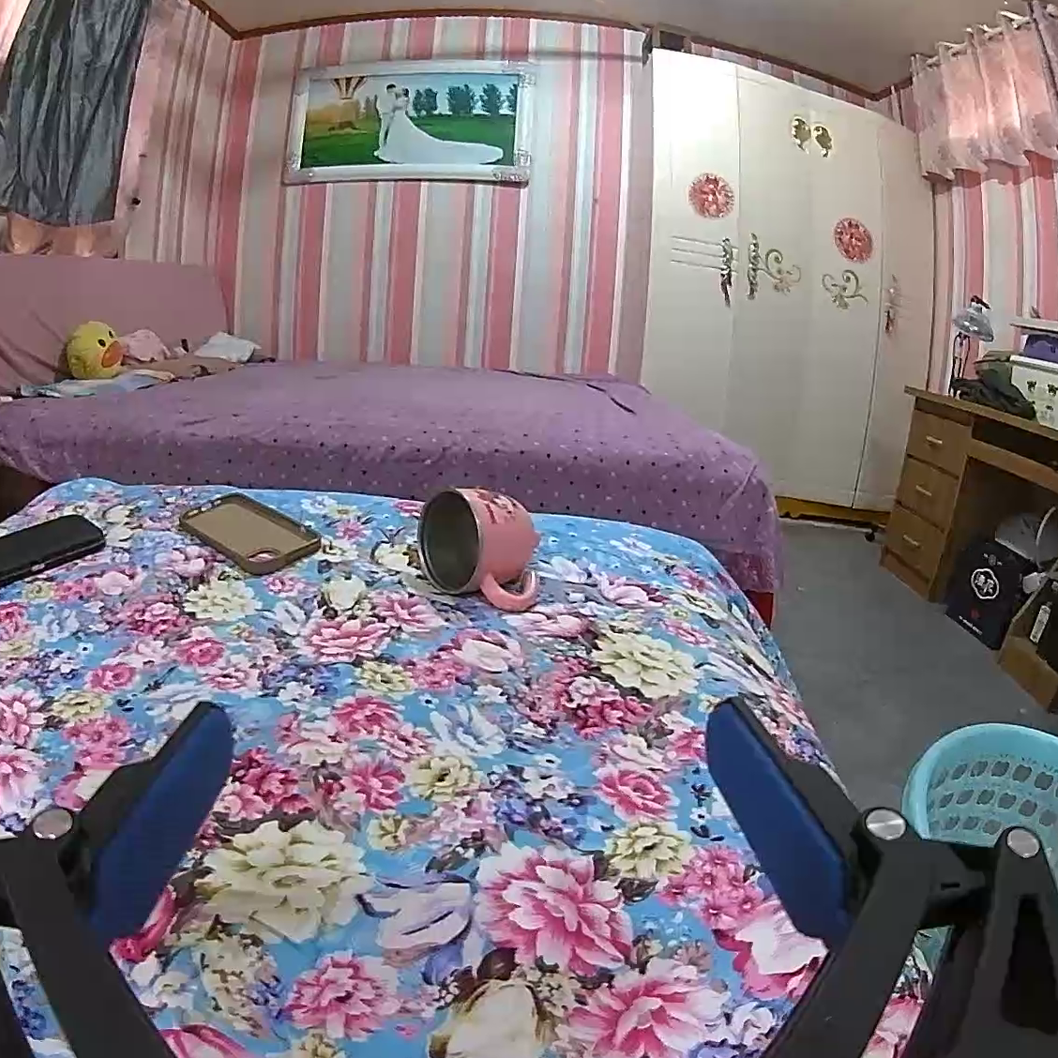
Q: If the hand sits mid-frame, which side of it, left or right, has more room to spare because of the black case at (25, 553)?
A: right
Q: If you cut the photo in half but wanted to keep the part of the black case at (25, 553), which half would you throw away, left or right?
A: right
